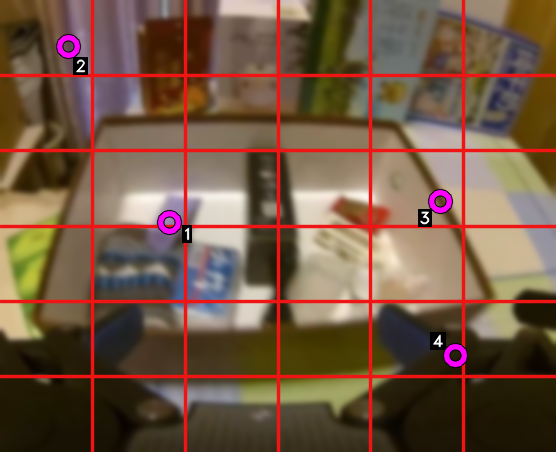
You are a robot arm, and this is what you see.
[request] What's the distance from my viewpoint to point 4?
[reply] about 0.077 m
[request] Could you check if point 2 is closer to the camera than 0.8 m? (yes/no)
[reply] no
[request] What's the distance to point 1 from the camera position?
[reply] about 0.358 m
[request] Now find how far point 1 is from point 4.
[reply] about 0.322 m
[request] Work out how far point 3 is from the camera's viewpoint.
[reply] about 0.325 m
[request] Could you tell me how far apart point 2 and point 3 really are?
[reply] about 1.519 m
